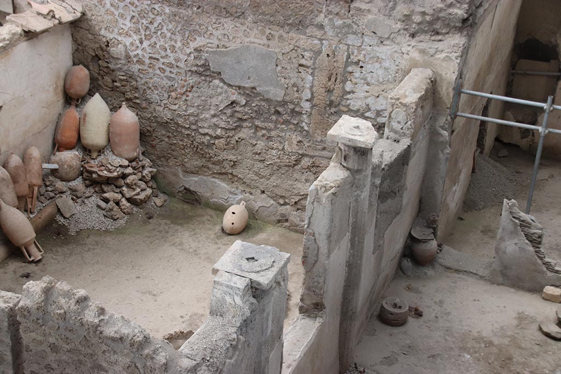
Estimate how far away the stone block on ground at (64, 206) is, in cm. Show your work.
Edge pixels: (61, 196), (71, 217)
Real size ≈ 24.0 cm
Apparent size = √((71 − 61)² + (217 − 196)²) = 23 px
Focal length ≈ 710 px
Depth = focal length × real size ÷ apparent size = 710 × 24.0 ÷ 23 = 740.9 cm
